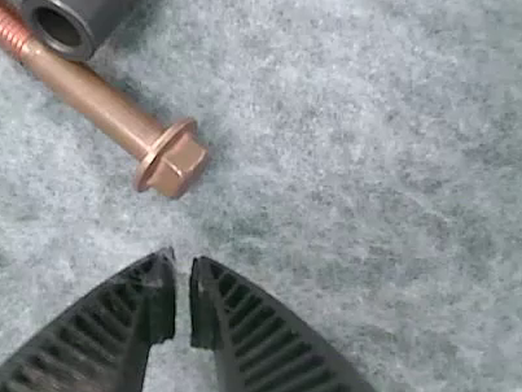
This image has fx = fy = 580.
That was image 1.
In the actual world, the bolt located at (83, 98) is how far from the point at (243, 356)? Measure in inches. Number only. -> 2.7
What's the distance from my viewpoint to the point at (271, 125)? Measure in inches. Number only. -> 5.6
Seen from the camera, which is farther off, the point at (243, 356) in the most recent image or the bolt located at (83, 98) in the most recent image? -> bolt located at (83, 98) in the most recent image
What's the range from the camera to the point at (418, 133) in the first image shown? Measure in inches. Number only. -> 5.7
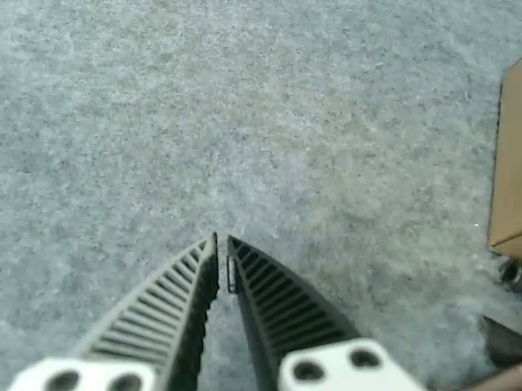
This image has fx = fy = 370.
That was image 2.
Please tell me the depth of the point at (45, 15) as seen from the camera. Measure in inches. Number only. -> 9.9
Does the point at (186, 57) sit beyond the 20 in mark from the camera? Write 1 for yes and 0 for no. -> 0
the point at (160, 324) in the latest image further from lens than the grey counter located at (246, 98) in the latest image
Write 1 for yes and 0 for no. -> 0
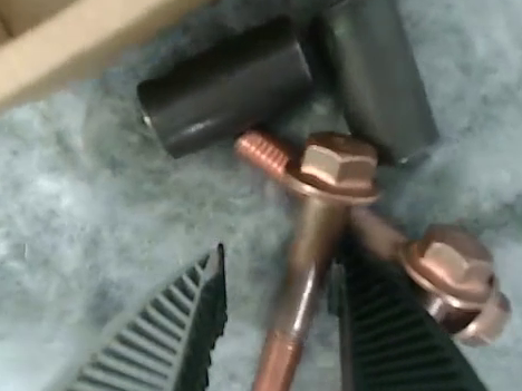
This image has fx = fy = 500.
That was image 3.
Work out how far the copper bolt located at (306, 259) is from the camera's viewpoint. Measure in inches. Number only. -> 4.6
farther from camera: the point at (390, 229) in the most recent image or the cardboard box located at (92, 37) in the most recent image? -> point at (390, 229) in the most recent image
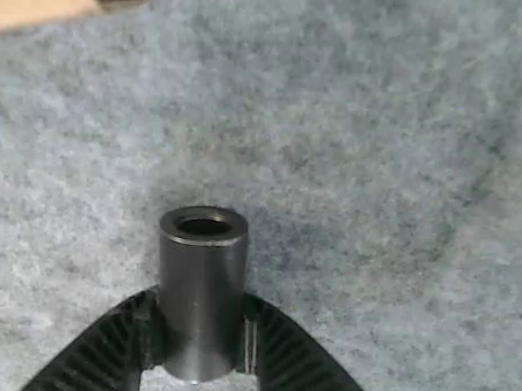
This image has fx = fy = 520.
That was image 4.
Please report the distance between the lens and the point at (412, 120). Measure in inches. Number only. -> 4.3
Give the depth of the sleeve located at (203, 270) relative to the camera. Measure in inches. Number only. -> 3.9
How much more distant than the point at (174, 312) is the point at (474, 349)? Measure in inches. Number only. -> 0.8
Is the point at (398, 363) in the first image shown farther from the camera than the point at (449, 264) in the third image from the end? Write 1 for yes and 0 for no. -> 0
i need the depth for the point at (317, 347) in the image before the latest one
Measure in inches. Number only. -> 5.1
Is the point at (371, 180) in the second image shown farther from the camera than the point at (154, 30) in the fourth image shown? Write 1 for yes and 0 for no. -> 1
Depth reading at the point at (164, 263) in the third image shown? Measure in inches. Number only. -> 5.1
